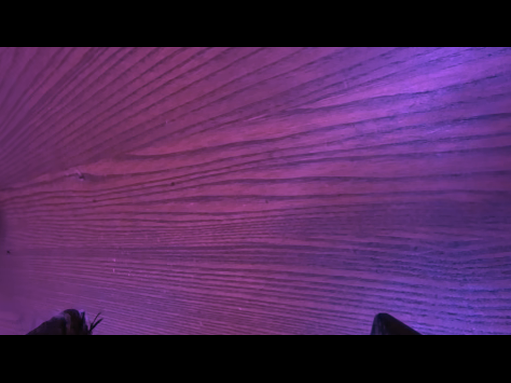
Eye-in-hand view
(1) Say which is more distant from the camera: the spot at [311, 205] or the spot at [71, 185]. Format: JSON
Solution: {"answer": "spot at [71, 185]"}
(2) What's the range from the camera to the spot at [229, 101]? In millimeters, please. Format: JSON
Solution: {"answer_mm": 201}
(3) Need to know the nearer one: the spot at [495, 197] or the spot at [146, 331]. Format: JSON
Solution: {"answer": "spot at [495, 197]"}
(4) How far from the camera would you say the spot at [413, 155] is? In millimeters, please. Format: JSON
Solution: {"answer_mm": 159}
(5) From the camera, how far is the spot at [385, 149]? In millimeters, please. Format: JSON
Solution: {"answer_mm": 164}
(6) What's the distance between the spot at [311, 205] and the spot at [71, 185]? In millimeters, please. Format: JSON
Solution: {"answer_mm": 227}
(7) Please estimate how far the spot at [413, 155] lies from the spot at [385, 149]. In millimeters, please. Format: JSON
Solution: {"answer_mm": 12}
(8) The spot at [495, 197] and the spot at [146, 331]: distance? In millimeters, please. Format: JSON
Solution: {"answer_mm": 267}
